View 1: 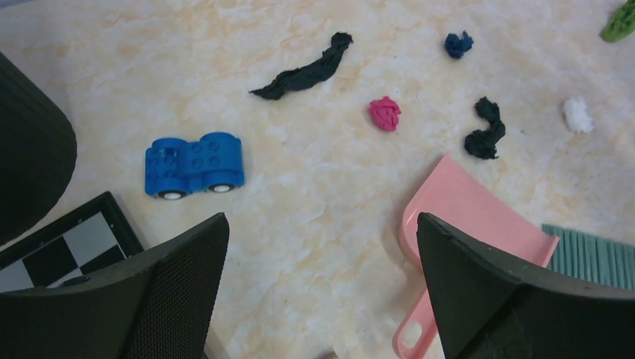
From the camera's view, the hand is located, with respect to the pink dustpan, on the left.
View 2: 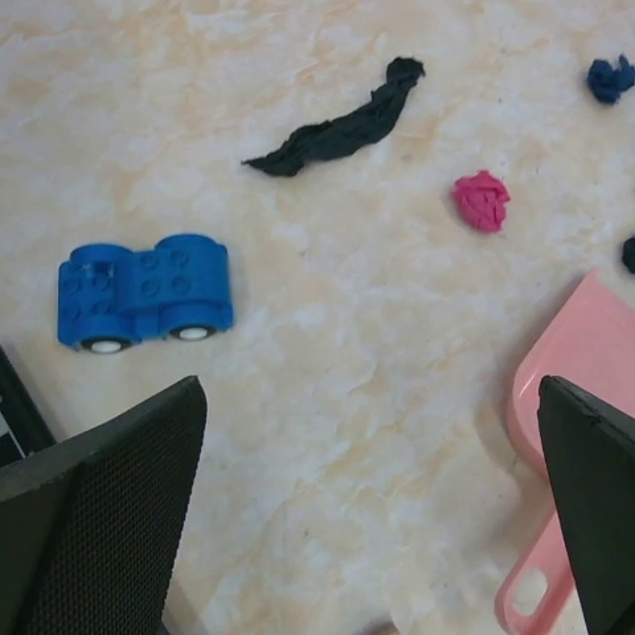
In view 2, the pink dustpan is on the right.
